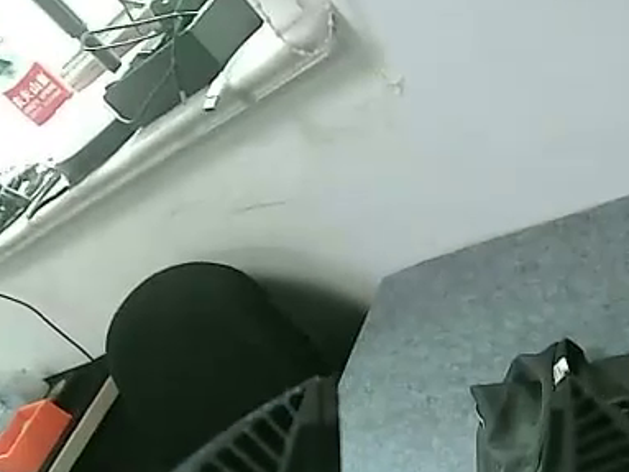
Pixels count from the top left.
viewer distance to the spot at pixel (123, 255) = 1.009 m
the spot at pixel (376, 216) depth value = 0.769 m
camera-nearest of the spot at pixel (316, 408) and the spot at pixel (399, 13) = the spot at pixel (316, 408)
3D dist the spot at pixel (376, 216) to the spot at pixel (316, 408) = 0.653 m
